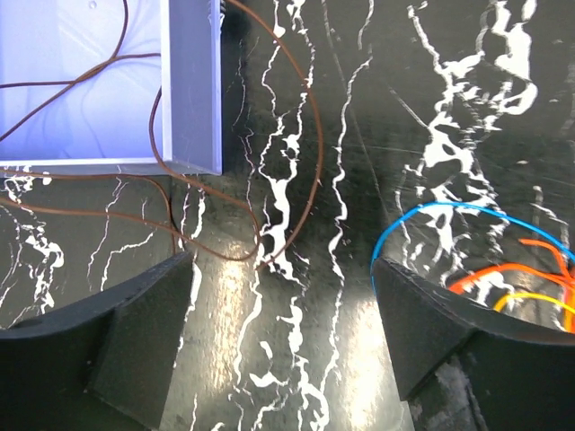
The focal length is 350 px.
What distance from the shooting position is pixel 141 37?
22.2 centimetres

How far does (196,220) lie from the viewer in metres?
0.226

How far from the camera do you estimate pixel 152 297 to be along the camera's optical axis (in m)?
0.100

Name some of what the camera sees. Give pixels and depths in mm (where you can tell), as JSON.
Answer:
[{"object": "lavender bin", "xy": [193, 91], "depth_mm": 175}, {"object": "thin brown wire", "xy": [321, 139]}, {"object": "orange cable", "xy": [504, 269]}, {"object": "blue cable", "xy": [437, 204]}]

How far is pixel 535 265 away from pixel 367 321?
0.104 m

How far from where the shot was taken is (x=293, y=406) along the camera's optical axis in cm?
22.3

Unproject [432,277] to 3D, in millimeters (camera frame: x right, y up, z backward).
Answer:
(87, -35, -211)

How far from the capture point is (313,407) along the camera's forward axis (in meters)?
0.222

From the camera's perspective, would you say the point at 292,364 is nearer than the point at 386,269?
No

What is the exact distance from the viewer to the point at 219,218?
224 millimetres

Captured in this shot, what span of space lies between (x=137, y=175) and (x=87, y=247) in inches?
2.38

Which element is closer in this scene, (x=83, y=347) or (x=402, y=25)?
(x=83, y=347)

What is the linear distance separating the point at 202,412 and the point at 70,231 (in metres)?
0.151

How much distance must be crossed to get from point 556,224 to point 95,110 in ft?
0.963

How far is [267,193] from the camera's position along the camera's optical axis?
0.723 ft

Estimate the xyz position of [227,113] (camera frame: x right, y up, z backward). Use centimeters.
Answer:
(-3.9, 6.7, -22.2)

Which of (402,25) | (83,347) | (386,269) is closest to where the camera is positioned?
(83,347)

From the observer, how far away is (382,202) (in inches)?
8.38
